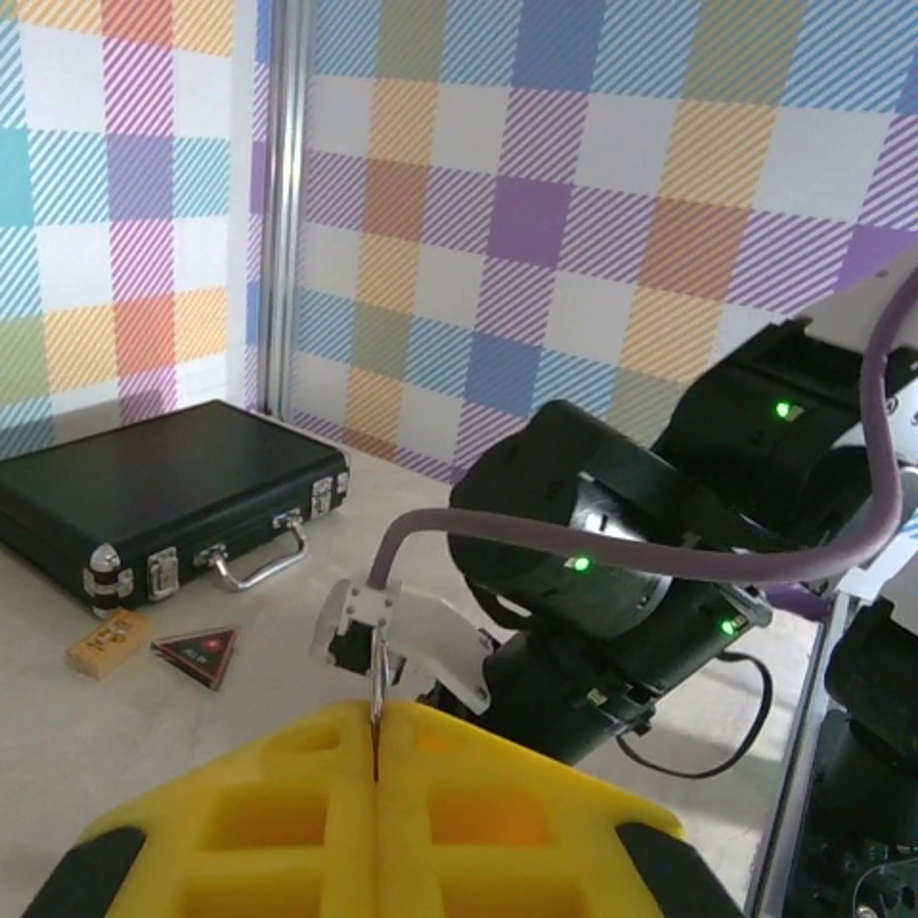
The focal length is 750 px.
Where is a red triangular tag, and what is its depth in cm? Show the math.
Pixel: (199, 655)
Opposite edges: (163, 640), (227, 659)
Apparent size = √((227 - 163)² + (659 - 640)²) = 67 px
True size ≈ 5.2 cm
Distance = focal length · true size / apparent size = 750 · 5.2 / 67 = 58.2 cm
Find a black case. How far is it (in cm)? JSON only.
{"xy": [127, 511], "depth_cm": 61.0}
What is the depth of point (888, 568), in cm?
70.7
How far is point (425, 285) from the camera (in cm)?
92.1
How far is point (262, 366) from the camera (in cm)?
107.3
